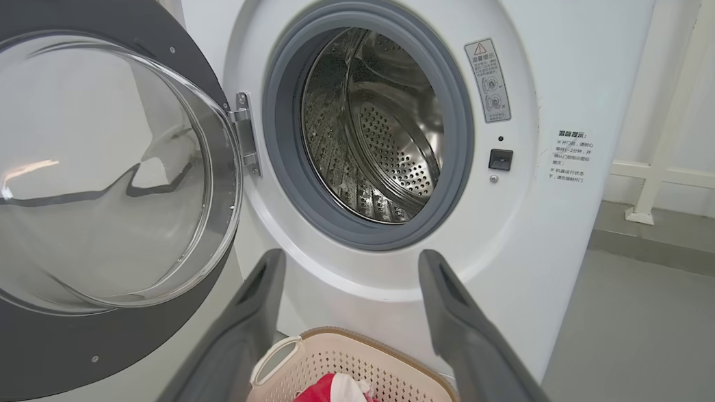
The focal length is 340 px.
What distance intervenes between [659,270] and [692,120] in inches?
19.54

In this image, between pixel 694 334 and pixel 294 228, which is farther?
pixel 694 334

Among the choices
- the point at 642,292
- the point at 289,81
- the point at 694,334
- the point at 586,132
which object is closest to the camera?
the point at 586,132

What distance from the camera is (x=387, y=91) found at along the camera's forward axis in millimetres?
856

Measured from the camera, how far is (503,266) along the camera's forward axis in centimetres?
40.9

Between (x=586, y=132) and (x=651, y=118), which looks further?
(x=651, y=118)

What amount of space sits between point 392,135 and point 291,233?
0.40 m

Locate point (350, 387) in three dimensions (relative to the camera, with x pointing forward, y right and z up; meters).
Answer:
(0.530, -0.012, -0.309)

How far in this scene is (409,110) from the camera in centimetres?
83.7

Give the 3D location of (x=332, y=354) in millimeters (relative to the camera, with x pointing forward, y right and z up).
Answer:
(613, -48, -293)

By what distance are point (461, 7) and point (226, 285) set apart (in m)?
0.90

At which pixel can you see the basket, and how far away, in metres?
(382, 368), 0.570 metres

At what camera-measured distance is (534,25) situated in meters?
0.32

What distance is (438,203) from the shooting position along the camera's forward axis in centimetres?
44.9

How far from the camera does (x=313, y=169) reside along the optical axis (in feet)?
2.19

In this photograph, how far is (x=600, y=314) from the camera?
0.84 meters

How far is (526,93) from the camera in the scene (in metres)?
0.35

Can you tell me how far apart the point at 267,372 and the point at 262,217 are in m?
0.28

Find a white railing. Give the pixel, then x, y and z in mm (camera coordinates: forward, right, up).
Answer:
(677, 95), at (983, 902, 299)
